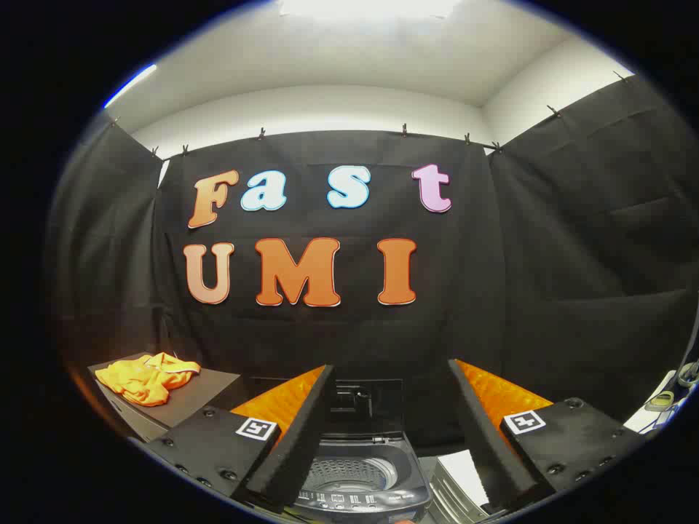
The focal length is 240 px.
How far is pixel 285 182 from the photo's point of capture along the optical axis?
105.4 cm

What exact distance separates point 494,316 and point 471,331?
13.7cm

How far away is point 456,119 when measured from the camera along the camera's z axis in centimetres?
129.0

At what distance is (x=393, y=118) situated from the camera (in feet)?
4.051

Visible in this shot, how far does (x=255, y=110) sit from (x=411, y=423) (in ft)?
7.748

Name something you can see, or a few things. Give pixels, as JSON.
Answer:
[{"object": "dark box-like stand", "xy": [197, 397]}, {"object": "small top-loading washing machine", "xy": [361, 480]}, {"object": "orange garment", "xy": [146, 378]}, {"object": "cable", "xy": [678, 386]}]

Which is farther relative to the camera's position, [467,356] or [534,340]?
[467,356]

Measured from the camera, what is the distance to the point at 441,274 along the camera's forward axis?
3.228 ft

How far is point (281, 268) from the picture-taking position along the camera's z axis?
3.261ft

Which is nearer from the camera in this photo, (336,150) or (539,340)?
(539,340)

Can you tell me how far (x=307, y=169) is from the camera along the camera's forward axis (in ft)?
3.494

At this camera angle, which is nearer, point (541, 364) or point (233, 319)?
point (541, 364)

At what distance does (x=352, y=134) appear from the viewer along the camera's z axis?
1095 mm

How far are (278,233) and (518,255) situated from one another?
3.575 feet

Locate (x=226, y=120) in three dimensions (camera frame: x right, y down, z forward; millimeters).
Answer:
(-932, -1112, 1149)

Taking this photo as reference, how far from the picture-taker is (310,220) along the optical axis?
1.027 meters

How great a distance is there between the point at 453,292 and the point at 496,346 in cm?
38.6

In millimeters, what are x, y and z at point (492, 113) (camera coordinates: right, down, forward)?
(1055, -1389, 1223)
